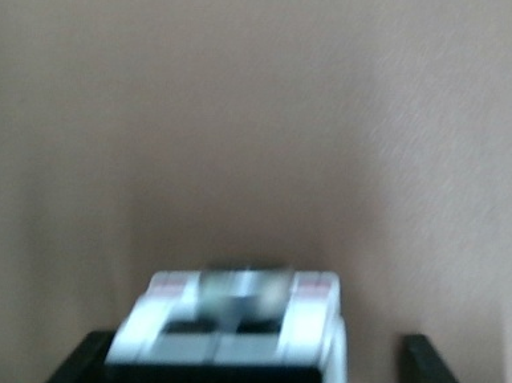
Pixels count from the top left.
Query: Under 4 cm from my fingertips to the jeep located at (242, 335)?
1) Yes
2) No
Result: 2
